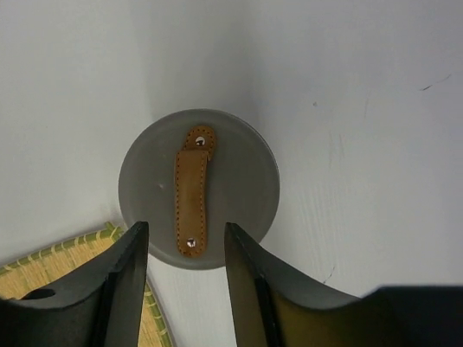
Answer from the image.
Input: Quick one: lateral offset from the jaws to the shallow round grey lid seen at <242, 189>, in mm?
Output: It comes to 34 mm right.
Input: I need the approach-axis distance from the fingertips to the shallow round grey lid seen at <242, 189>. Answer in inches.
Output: Around 2 in forward.
